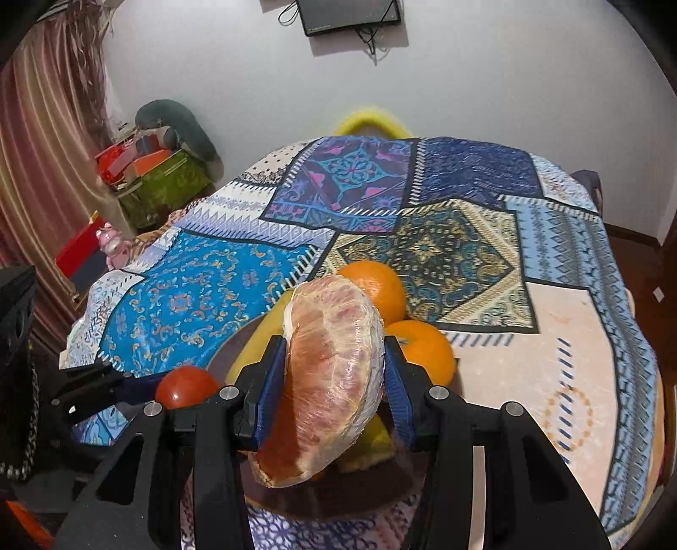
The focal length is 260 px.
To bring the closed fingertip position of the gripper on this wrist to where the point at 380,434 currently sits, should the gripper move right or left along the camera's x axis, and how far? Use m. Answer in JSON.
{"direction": "right", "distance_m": 0.026}

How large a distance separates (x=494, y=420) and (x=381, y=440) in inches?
3.05

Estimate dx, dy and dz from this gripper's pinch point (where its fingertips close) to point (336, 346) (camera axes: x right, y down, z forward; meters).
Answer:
(0.001, -0.010, -0.024)

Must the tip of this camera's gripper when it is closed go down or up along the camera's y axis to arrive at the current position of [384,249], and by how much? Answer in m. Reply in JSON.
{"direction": "up", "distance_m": 0.071}

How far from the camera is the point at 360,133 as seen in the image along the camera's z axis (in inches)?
41.23

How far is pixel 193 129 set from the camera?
1.112 m

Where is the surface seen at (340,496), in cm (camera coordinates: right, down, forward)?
(0.5, 12.2, 11.0)

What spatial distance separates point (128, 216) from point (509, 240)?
69.58 inches

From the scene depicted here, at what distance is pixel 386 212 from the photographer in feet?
1.126

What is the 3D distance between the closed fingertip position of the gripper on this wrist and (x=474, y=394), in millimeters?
116

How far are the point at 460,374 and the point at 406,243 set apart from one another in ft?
0.526

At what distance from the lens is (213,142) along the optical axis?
1.257 m

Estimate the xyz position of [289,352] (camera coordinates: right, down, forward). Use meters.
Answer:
(-0.018, 0.032, 0.112)

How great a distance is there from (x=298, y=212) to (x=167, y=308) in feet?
0.723

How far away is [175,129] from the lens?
3.528 feet

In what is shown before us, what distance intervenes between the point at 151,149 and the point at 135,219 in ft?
1.446

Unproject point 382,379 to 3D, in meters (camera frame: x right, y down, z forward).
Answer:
(0.022, 0.041, 0.102)

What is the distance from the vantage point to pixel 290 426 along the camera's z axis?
93mm

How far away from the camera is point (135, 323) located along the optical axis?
0.250 metres

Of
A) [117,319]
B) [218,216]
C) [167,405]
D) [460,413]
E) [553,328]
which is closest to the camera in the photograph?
[460,413]

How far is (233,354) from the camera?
0.205m

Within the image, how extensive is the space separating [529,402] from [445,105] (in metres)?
1.137

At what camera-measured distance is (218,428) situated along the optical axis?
6.1 cm

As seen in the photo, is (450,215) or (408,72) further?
(408,72)

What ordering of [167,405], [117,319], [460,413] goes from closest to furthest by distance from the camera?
[460,413] → [167,405] → [117,319]

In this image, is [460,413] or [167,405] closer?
[460,413]

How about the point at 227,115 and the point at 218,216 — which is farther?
the point at 227,115
